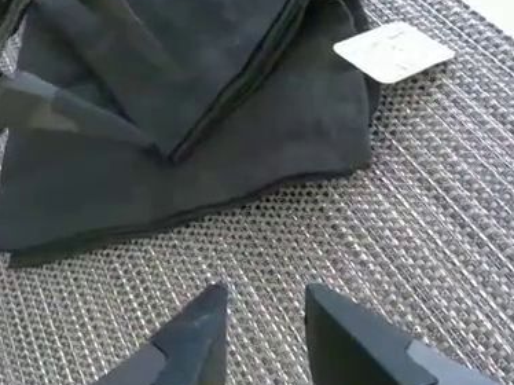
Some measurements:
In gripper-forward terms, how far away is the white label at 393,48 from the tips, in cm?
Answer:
14 centimeters or so.
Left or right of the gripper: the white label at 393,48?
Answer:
Right, that's it.
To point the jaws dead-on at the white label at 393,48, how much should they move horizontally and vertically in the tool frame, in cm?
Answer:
The gripper should go 7 centimeters right and 6 centimeters up.
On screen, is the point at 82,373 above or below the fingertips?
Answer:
In the picture, the point at 82,373 is below the fingertips.
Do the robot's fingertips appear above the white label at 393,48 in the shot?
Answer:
No.
